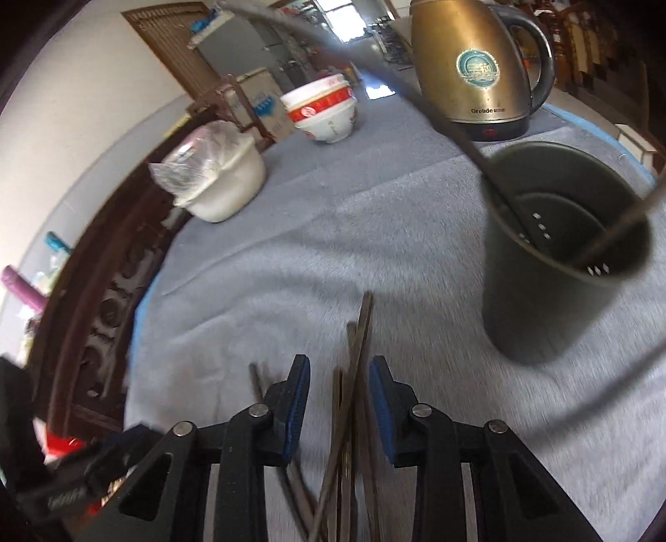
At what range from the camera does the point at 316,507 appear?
0.125 metres

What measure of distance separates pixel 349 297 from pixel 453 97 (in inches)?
10.40

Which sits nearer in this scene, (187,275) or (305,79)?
(187,275)

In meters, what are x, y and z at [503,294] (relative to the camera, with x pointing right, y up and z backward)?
(0.072, 0.000, -0.095)

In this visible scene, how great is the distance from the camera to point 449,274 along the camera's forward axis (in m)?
0.178

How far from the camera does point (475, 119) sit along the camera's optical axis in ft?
0.705

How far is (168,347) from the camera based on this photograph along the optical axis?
29.2cm

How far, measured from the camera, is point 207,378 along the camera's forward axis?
0.230 metres

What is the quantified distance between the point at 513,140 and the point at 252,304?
1.198 ft

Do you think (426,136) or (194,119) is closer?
(426,136)

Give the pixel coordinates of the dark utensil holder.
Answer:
(557, 266)

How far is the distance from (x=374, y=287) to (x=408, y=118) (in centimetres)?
33.9

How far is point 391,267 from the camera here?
8.03 inches

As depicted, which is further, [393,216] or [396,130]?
[396,130]

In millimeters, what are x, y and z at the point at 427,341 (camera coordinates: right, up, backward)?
(60, -31, -160)

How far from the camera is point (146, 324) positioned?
35.9cm

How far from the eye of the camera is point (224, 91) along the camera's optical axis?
103.2 centimetres

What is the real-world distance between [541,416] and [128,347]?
617 mm
